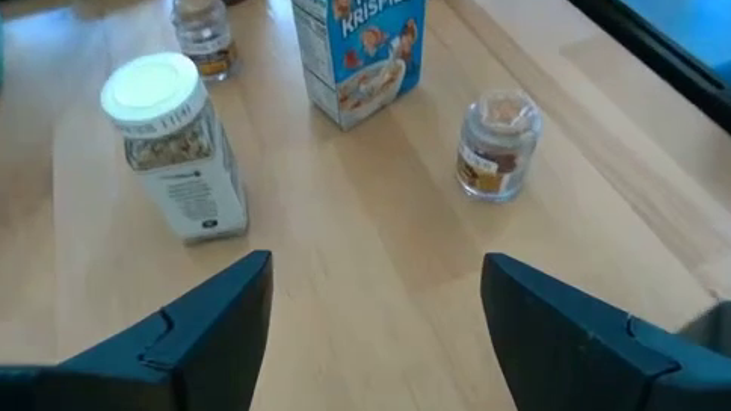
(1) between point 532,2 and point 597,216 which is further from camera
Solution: Point 532,2.
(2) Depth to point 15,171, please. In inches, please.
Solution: 12.8 inches.
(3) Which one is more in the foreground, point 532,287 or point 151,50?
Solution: Point 532,287.
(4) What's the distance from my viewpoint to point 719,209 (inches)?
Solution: 11.5 inches.
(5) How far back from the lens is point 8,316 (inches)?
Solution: 10.4 inches.
